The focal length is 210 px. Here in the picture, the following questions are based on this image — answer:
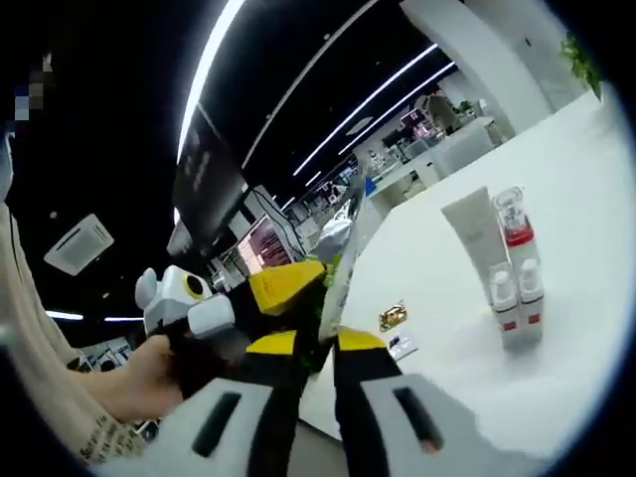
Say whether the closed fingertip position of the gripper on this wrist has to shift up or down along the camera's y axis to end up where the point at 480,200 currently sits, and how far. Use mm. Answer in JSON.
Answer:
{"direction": "up", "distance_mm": 94}

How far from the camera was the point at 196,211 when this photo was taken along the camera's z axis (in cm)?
74.7

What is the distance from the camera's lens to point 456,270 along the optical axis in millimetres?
355

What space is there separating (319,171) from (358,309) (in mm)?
5069

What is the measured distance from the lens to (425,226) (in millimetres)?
660

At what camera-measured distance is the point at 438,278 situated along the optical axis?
385 mm

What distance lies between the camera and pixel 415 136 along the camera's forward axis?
391.3 centimetres

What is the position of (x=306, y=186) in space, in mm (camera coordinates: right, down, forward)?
(-246, -1347, 5364)

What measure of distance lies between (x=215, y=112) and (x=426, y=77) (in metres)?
4.961

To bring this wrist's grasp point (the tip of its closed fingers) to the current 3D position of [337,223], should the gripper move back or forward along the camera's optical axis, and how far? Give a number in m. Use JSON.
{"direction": "forward", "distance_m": 0.025}

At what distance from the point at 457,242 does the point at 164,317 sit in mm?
565

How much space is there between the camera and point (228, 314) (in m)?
0.116

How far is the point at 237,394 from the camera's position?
5.2cm

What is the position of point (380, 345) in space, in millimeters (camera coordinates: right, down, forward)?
(30, 50, 85)

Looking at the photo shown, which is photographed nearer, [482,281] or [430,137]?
[482,281]

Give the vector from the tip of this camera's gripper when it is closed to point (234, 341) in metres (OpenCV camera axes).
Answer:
(-0.066, 0.013, -0.009)

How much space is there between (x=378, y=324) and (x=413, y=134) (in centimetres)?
480.0

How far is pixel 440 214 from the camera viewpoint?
640mm

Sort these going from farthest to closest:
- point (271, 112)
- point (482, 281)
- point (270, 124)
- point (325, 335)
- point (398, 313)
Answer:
1. point (270, 124)
2. point (271, 112)
3. point (398, 313)
4. point (482, 281)
5. point (325, 335)

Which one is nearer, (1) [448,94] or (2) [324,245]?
(2) [324,245]

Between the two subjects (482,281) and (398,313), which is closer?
(482,281)

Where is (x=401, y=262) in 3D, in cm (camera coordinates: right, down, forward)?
(25.0, 7.3, 57.0)

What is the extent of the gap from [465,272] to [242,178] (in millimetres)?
555

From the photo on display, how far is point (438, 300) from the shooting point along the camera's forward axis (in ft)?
1.083

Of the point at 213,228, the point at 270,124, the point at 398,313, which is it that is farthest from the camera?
the point at 270,124

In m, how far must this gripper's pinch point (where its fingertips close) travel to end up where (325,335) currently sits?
0.027

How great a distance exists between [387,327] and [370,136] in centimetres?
531.3
